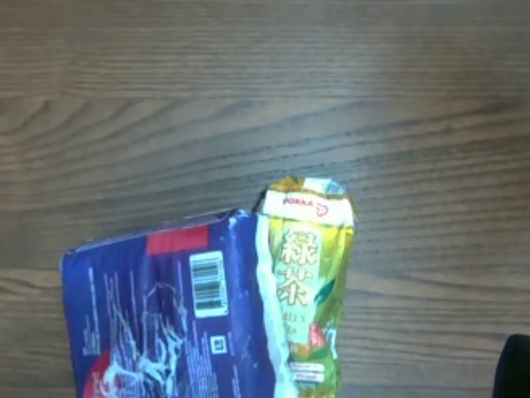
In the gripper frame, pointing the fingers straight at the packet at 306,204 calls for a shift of 6.1 centimeters right and 8.7 centimeters down.
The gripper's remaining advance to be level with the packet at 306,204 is 21.8 centimeters.
